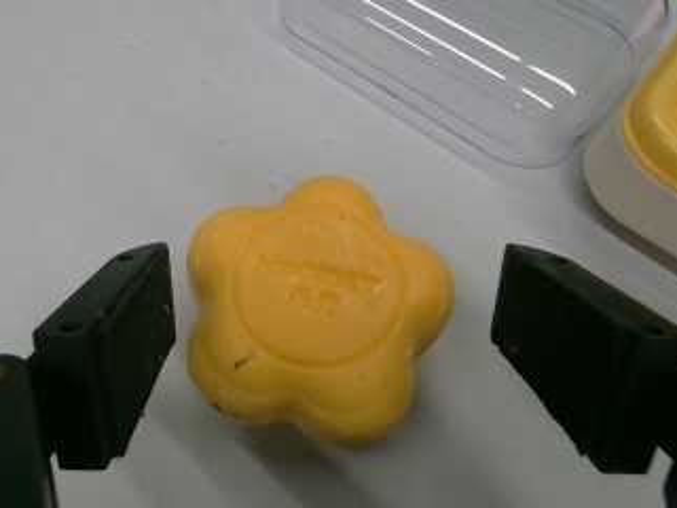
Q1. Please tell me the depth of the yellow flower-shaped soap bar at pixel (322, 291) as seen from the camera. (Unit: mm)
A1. The z-distance from the camera to the yellow flower-shaped soap bar at pixel (322, 291) is 100 millimetres.

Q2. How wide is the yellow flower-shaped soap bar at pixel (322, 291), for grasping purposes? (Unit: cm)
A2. Edge to edge, the yellow flower-shaped soap bar at pixel (322, 291) spans 5.8 centimetres.

